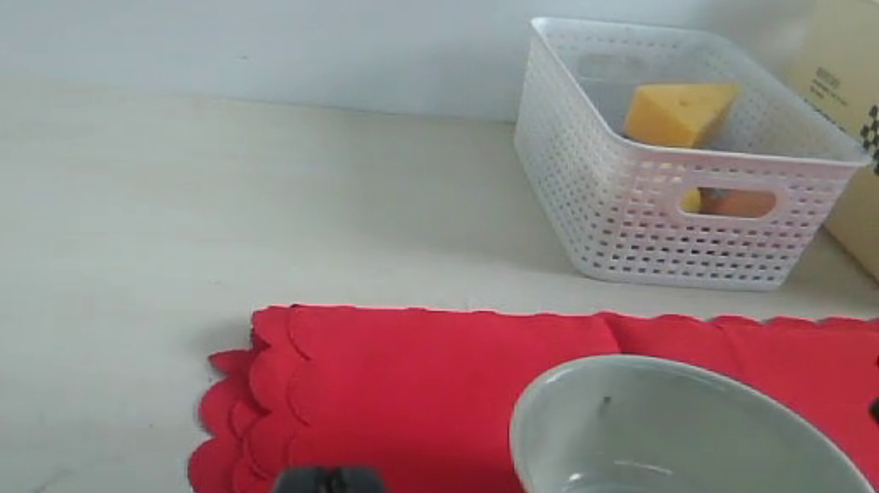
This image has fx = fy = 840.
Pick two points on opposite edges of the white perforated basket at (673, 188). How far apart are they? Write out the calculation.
True size: about 22.2 cm
Edges: (515, 143), (855, 173)
Apparent size = sqrt((855 - 515)^2 + (173 - 143)^2) = 341 px
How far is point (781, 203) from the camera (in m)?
0.468
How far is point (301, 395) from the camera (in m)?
0.380
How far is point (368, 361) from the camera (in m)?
0.403
